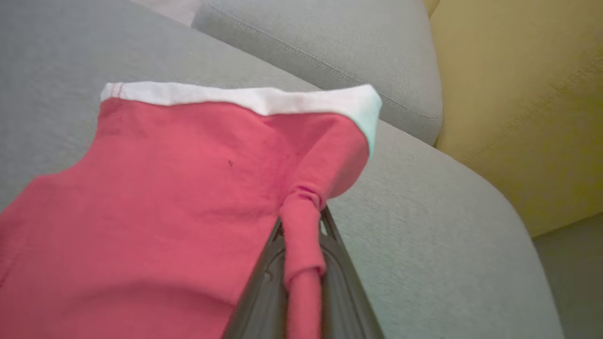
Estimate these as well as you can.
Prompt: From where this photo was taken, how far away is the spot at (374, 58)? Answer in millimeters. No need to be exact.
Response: 457 millimeters

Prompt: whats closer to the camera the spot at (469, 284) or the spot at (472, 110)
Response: the spot at (469, 284)

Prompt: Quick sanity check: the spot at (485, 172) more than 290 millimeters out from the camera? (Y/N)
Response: Y

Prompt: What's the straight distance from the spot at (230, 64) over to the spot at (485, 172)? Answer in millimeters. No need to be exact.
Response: 475 millimeters

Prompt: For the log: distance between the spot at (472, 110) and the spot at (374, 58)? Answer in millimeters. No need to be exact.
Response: 220 millimeters

